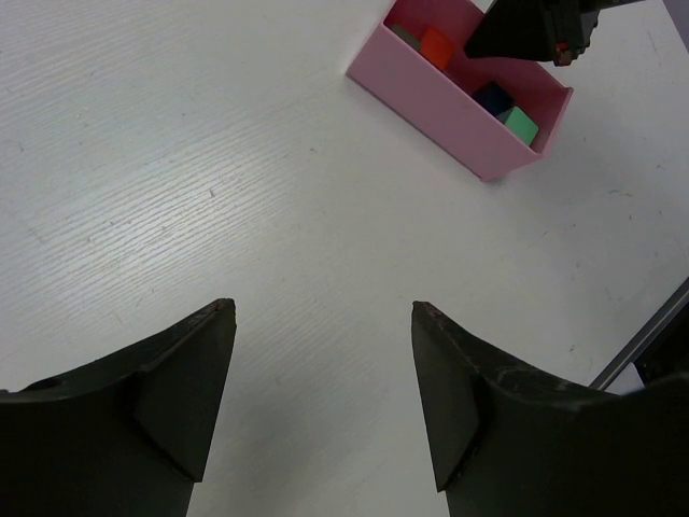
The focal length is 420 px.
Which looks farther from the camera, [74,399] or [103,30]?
[103,30]

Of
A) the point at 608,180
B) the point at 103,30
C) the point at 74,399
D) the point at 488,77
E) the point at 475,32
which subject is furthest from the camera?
the point at 608,180

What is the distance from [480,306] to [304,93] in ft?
0.810

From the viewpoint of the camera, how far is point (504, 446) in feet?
0.220

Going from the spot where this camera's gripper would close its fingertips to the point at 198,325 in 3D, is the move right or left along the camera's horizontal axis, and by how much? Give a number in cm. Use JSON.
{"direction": "left", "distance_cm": 3.2}

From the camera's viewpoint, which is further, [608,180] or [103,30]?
[608,180]

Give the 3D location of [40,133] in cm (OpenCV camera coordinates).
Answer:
(-20.3, -8.9, 28.6)

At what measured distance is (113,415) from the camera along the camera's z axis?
0.229ft

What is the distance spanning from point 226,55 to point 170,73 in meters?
0.047

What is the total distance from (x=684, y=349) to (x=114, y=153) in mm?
593

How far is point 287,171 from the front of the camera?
34.2 centimetres

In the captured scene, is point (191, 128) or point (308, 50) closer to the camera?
point (191, 128)

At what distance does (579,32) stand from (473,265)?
197 mm

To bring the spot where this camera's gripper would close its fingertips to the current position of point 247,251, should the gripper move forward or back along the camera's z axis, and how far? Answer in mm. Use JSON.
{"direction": "forward", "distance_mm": 176}

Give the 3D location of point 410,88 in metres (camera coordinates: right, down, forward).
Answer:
(0.061, -0.142, 0.344)

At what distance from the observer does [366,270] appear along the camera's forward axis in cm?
35.8

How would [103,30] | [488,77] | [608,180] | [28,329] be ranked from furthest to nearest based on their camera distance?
[608,180], [488,77], [103,30], [28,329]

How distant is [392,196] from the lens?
1.220ft

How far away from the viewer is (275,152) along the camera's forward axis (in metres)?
0.340

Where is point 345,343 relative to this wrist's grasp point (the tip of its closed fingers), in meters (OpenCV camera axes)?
(0.012, 0.049, 0.196)

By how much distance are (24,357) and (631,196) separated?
0.592m

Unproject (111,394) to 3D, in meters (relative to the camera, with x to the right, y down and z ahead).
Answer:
(-0.037, 0.022, 0.069)

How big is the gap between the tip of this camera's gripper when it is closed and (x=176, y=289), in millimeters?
192

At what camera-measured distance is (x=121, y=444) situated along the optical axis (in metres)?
0.072

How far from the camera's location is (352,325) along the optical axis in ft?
1.145

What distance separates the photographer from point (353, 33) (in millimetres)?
373

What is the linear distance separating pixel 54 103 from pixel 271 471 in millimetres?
306
